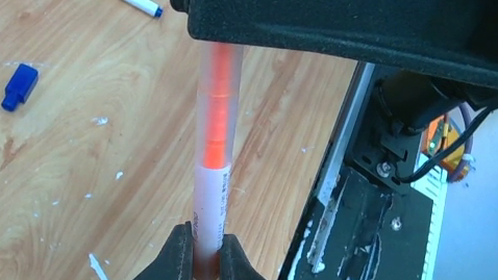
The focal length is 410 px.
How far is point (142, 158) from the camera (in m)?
0.293
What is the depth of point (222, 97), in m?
0.099
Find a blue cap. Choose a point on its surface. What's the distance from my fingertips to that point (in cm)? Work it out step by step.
Where the fingertips would meet: pixel (207, 237), depth ≈ 14.9 cm
Blue cap: pixel (23, 79), depth ≈ 26.8 cm
Ahead = object depth − fingertip depth = 26.8 − 14.9 = 11.9 cm
Right of the fingertips ≈ -12.3 cm
Down from the fingertips ≈ -9.0 cm
Distance = √(ahead² + right² + down²) = √(11.9² + (-12.3)² + (-9.0)²) = 19.3 cm
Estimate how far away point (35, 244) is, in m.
0.245
